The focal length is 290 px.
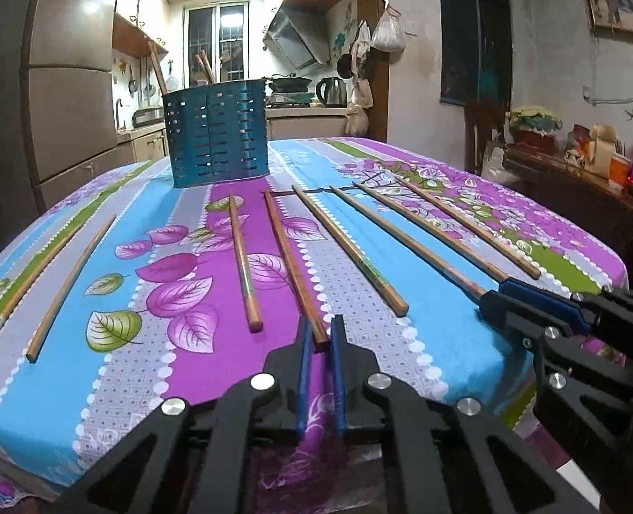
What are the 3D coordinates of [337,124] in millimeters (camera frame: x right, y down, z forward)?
(122, -782, 1573)

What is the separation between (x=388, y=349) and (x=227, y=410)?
8.0 cm

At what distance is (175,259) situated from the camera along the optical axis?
0.651 feet

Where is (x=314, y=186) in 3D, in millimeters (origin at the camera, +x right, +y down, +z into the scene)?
(-3, -85, 340)

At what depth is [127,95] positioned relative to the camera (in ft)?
6.966

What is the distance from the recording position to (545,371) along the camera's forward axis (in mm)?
73

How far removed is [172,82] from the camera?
8.440 ft

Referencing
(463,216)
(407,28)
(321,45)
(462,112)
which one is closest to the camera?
(463,216)

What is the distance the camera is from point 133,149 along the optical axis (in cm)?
133.0

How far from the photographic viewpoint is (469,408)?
6.1cm

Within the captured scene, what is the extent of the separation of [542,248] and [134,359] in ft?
1.023

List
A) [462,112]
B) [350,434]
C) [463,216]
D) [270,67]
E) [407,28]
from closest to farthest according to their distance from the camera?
1. [350,434]
2. [463,216]
3. [407,28]
4. [462,112]
5. [270,67]

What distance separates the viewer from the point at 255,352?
124 millimetres

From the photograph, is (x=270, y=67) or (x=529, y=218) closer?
(x=529, y=218)

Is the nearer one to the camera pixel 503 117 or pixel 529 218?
pixel 529 218

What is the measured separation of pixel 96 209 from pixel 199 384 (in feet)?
1.225

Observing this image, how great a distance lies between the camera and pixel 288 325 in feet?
0.457

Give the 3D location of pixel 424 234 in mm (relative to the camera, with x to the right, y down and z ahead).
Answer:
(89, -19, 224)

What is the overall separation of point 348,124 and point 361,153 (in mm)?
1052

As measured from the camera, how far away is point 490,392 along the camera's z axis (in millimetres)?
97

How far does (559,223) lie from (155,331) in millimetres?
397

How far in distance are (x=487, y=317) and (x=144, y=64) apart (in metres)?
3.692

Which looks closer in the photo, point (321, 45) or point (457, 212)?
point (457, 212)
